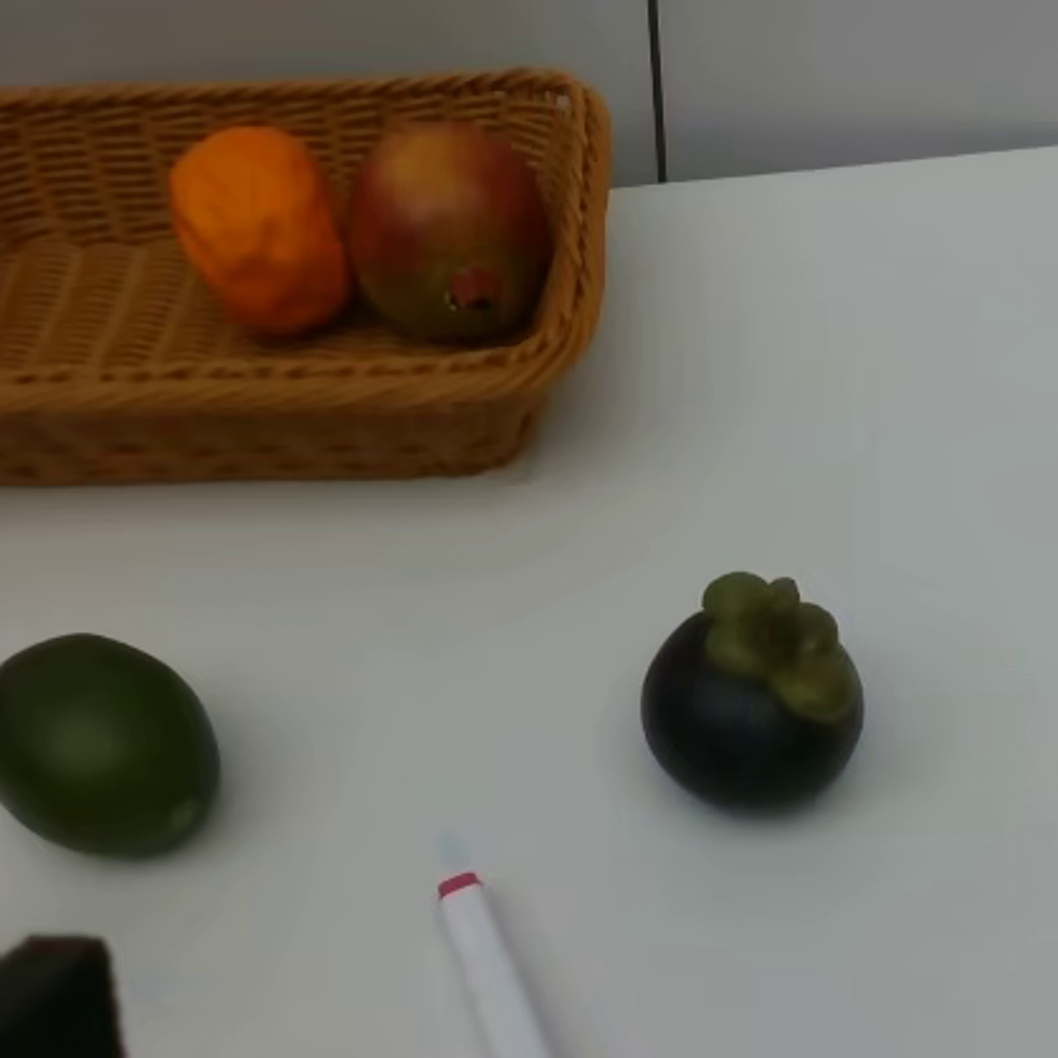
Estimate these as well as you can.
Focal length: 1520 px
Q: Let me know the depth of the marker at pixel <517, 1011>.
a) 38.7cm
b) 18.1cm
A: a
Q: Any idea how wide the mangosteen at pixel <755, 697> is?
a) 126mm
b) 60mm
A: b
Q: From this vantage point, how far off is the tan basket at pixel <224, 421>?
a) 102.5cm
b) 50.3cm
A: b
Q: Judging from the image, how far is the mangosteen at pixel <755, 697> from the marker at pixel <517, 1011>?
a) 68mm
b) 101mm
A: b
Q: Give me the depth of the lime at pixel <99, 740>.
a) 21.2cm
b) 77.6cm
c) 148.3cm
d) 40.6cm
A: d
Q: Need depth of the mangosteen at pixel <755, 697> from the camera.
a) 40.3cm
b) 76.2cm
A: a
